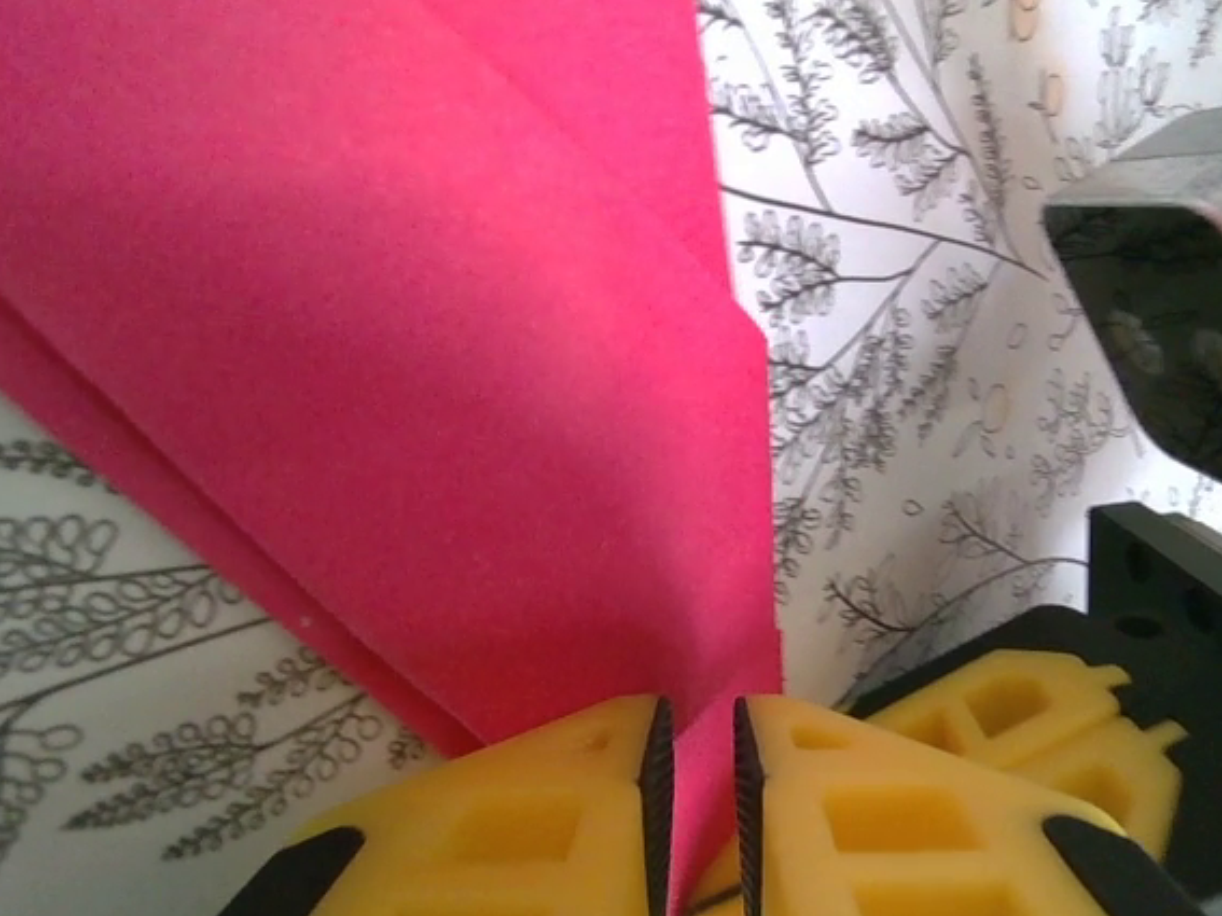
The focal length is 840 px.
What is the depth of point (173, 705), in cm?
6.4
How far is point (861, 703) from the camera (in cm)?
12.7
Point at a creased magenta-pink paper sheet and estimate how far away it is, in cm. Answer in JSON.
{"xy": [360, 276], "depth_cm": 6.5}
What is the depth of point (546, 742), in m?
0.077
